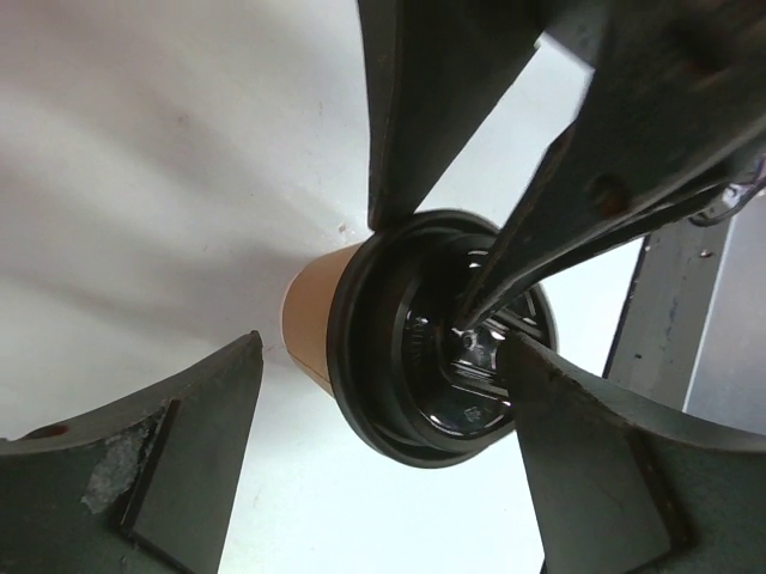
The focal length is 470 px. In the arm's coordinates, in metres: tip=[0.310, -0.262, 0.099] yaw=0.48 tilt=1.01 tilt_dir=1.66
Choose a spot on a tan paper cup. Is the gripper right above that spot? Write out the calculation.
Tan paper cup: at (309, 293)
Going straight down, the gripper lands at: (381, 346)
Gap right in the image ≈ -0.004 m
Gap up in the image ≈ 0.018 m
Image right, in the arm's axes = (cos(yaw), sin(yaw)) = (cos(0.48), sin(0.48)) = (0.887, 0.462)
Image up, in the arm's axes = (-sin(yaw), cos(yaw)) = (-0.462, 0.887)
Move = gap right * image right + gap up * image up = -0.004 * (0.887, 0.462) + 0.018 * (-0.462, 0.887) = (-0.012, 0.014) m
Target = tip + move = (0.310, -0.262) + (-0.012, 0.014) = (0.298, -0.248) m
Distance to move = sqrt((-0.012)^2 + 0.014^2) = 0.018 m
Lined up (within 0.02 m)? 0.018 < 0.02, so yes
